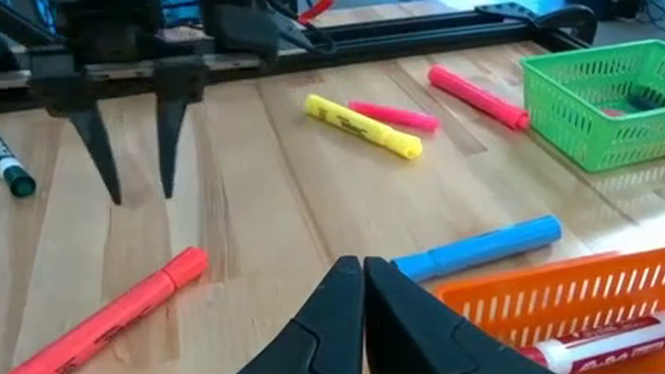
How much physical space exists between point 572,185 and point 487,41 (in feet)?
0.906

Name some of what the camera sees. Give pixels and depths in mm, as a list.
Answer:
- red marker (102,321): 262 mm

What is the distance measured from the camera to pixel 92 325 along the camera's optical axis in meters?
0.259

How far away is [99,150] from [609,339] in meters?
0.284

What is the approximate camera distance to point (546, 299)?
245 millimetres

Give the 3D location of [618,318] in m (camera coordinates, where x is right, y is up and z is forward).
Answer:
(0.151, -0.069, 0.261)

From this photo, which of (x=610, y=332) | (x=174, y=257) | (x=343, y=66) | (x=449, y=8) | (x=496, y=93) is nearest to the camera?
(x=610, y=332)

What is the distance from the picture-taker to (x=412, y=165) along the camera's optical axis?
40.3 cm

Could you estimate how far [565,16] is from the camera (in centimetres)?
59.7

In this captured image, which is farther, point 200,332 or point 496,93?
point 496,93

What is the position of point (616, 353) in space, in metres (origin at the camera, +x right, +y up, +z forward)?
(0.136, -0.080, 0.237)

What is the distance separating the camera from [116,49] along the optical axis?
0.278 metres

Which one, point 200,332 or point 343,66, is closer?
point 200,332

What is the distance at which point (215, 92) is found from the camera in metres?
0.509

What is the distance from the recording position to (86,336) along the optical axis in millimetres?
255

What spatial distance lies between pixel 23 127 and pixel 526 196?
444mm

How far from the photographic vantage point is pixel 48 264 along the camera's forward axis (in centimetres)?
31.5

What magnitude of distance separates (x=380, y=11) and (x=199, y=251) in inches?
19.23
